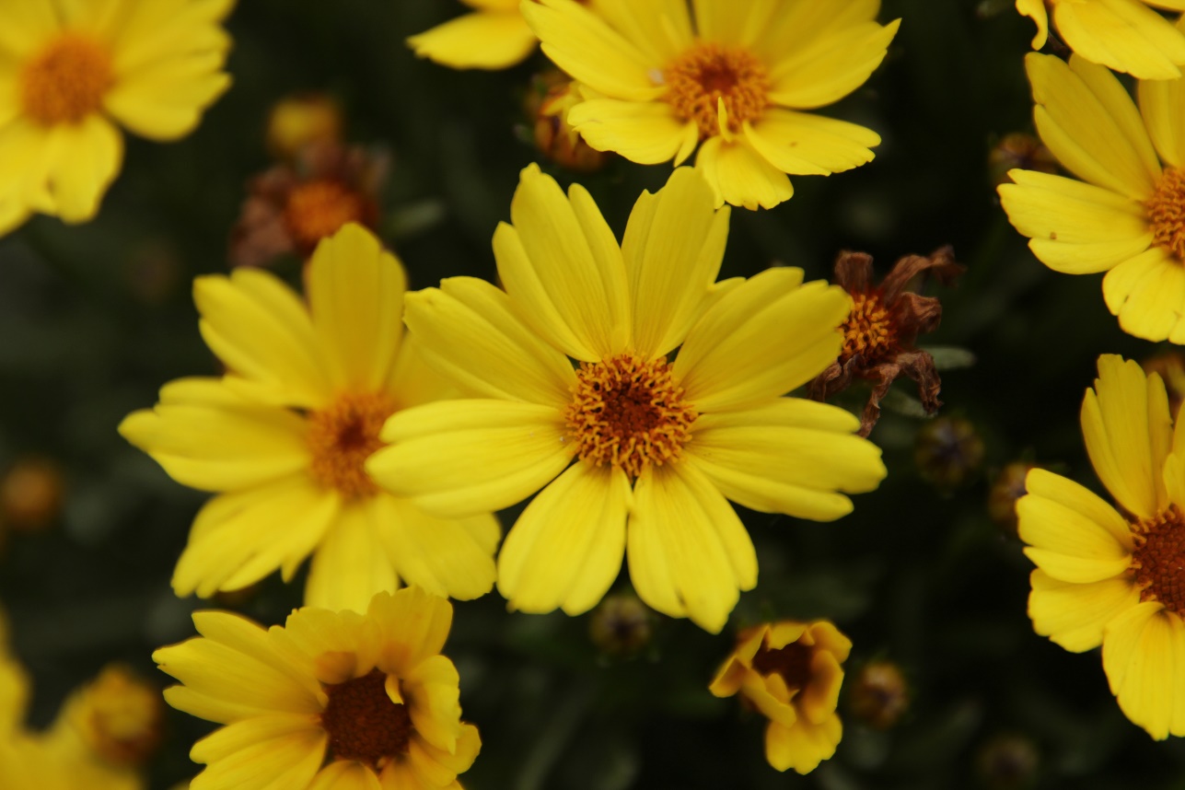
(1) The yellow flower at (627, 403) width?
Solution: ~4.3 cm.
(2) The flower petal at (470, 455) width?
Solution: ~1.0 cm.
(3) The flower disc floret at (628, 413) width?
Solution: ~1.2 cm.
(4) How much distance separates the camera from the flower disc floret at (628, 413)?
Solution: ~17.0 cm.
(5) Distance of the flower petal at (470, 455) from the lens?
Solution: ~16.4 cm.
